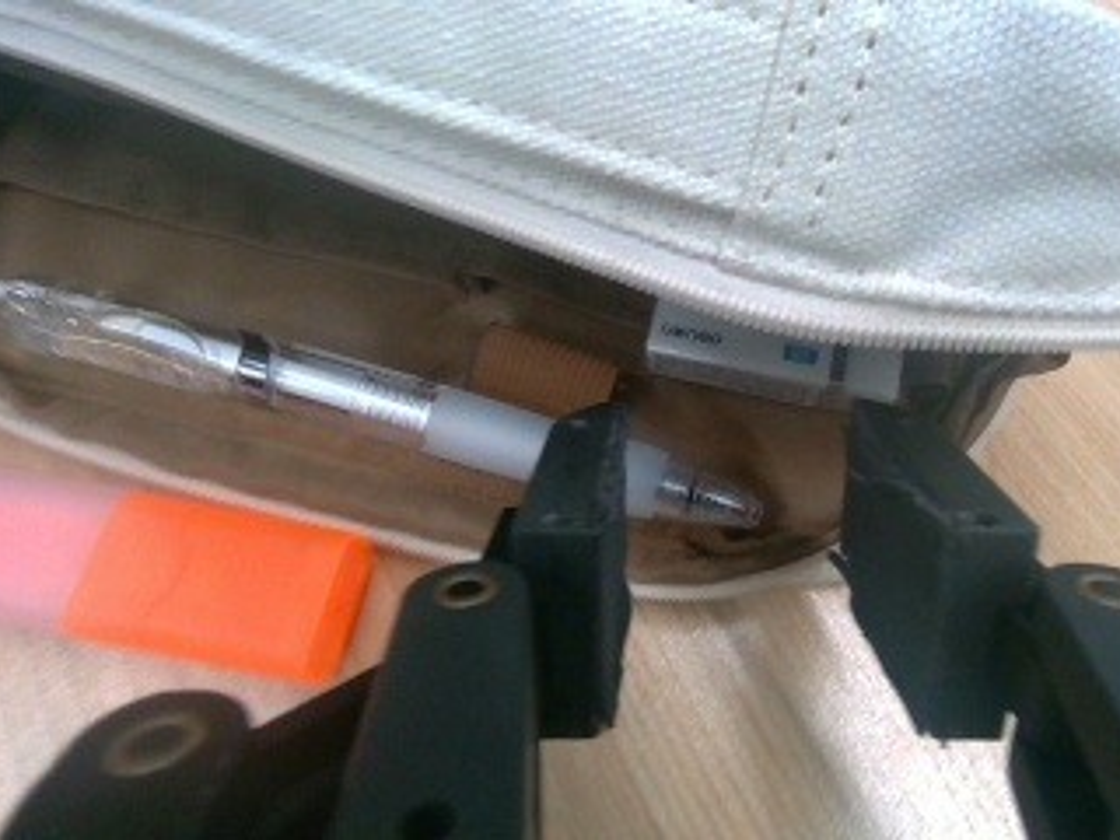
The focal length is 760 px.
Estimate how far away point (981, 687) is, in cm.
7.3
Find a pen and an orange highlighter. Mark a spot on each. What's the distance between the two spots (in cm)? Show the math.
Pen: pixel (376, 400), depth ≈ 13.0 cm
Orange highlighter: pixel (190, 579), depth ≈ 11.9 cm
Gap across the image ≈ 3.8 cm
Depth gap = 13.0 - 11.9 = 1.1 cm
Distance = √(gap across the image² + depth gap²) = √(3.8² + 1.1²) = 4.0 cm
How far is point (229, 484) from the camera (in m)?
0.13
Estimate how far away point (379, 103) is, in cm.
8.5
